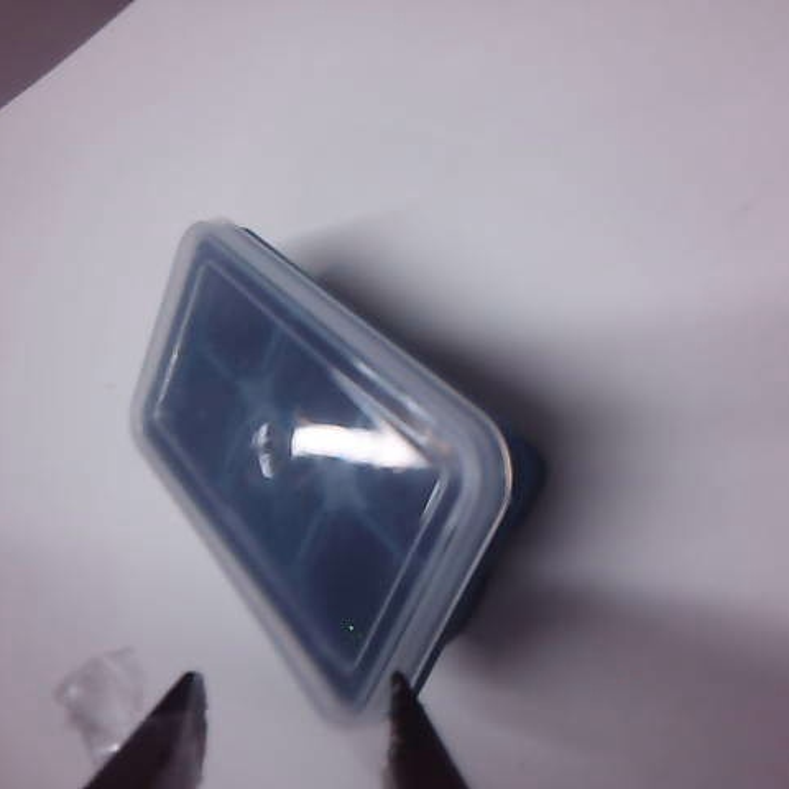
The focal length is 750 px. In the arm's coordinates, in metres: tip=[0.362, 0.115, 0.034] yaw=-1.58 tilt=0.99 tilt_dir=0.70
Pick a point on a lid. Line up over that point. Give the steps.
Lid: pixel (322, 462)
Spot straight below the gripper: (613, 617)
Error right in the image ≈ -0.048 m
Error up in the image ≈ 0.032 m
Image right, in the arm's axes = (cos(yaw), sin(yaw)) = (cos(-1.58), sin(-1.58)) = (-0.009, -1.000)
Image up, in the arm's axes = (-sin(yaw), cos(yaw)) = (1.000, -0.009)
Move = error right × image right + error up × image up = -0.048 × (-0.009, -1.000) + 0.032 × (1.000, -0.009) = (0.032, 0.048) m
New position = tip + move = (0.362, 0.115) + (0.032, 0.048) = (0.394, 0.163) m
Distance to move = √(0.032² + 0.048²) = 0.058 m
Lined up already (within 0.02 m)? 0.058 ≥ 0.02, so no
